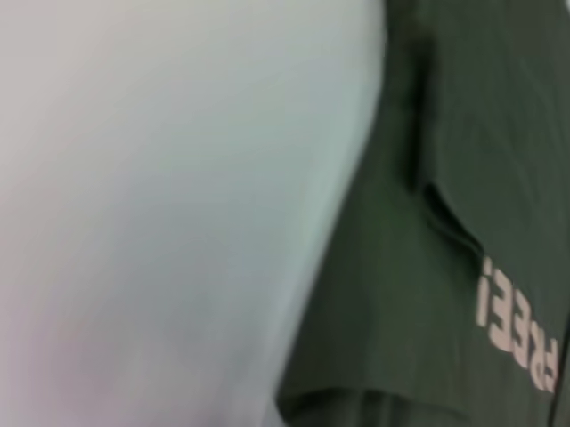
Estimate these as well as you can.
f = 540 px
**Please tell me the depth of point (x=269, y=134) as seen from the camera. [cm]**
21.0

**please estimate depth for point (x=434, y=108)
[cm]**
27.4

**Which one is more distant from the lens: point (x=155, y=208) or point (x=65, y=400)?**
point (x=155, y=208)

